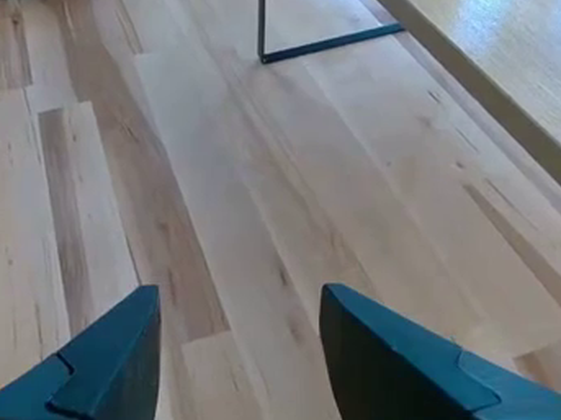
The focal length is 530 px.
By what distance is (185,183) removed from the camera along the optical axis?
1.189 feet

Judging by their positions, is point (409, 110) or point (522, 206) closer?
point (522, 206)

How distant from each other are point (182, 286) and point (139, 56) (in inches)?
9.39

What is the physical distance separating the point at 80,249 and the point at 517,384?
0.298m

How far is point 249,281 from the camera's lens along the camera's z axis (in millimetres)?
316

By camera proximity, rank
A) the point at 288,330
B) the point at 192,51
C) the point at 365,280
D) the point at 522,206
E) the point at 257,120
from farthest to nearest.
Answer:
the point at 192,51 → the point at 257,120 → the point at 522,206 → the point at 365,280 → the point at 288,330

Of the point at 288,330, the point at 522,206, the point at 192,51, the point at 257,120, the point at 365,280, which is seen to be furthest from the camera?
the point at 192,51

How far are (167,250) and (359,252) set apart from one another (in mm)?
118

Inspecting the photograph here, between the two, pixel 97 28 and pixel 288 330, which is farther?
pixel 97 28

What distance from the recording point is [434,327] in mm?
307

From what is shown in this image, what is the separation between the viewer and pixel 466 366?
0.074 meters

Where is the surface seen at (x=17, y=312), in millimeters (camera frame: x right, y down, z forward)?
(-155, 61, 292)

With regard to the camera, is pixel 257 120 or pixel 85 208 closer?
pixel 85 208

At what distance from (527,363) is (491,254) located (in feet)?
0.227

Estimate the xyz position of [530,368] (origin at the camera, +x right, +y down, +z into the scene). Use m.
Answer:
(0.128, 0.083, 0.296)

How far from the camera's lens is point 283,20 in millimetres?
494

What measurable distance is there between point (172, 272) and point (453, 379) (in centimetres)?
26.3

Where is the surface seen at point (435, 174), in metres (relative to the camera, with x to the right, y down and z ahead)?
(0.103, -0.024, 0.381)

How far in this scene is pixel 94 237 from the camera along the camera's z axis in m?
0.329

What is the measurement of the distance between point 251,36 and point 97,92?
14.7 cm

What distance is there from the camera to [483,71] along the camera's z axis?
213 millimetres

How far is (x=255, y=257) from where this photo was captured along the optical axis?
1.075 ft

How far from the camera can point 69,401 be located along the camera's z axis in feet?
0.189
